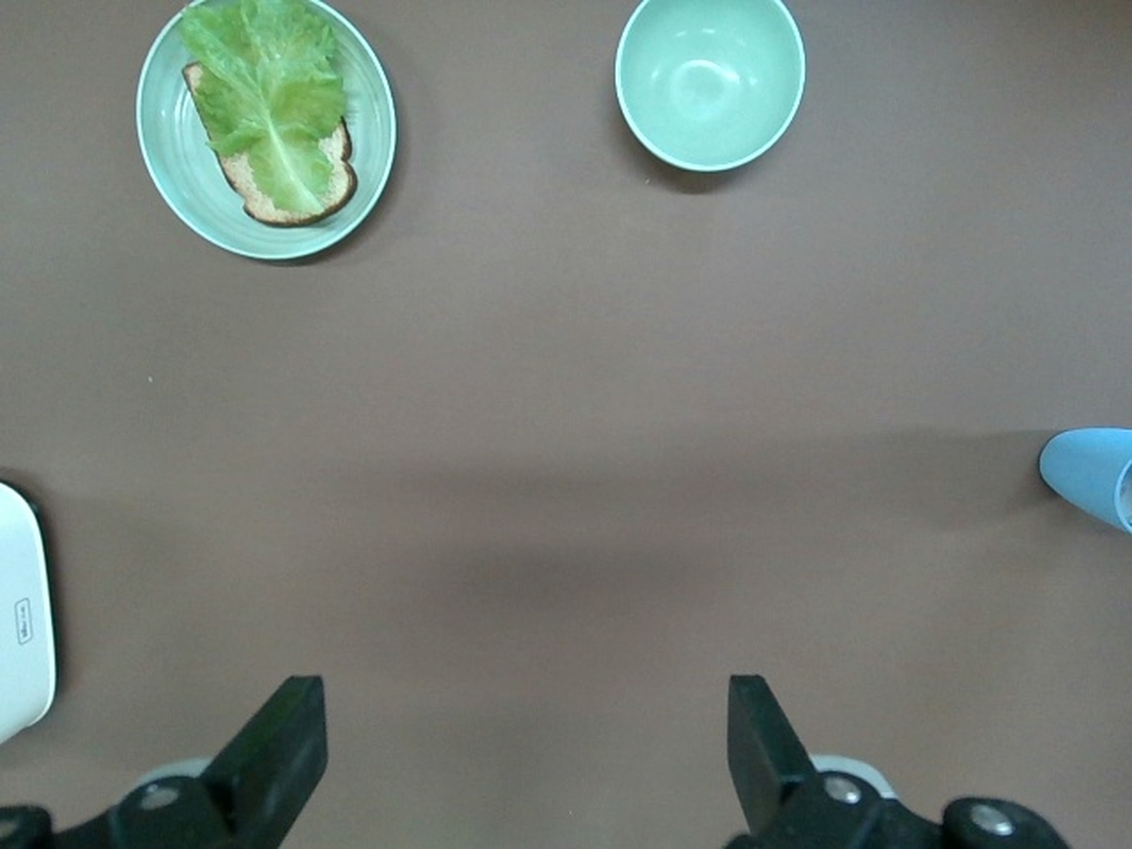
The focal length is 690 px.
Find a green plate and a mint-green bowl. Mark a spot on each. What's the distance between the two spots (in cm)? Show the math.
Green plate: pixel (183, 163), depth ≈ 53.7 cm
Mint-green bowl: pixel (710, 69), depth ≈ 52.2 cm
Gap in the image plane ≈ 41.9 cm
Depth gap = 53.7 - 52.2 = 1.5 cm
Total distance = sqrt(gap in the image plane^2 + depth gap^2) = sqrt(41.9^2 + 1.5^2) = 41.9 cm
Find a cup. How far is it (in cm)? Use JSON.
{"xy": [1086, 464], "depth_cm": 51.9}
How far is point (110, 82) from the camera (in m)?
0.541
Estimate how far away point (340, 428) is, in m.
0.585
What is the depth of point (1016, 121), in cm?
53.7
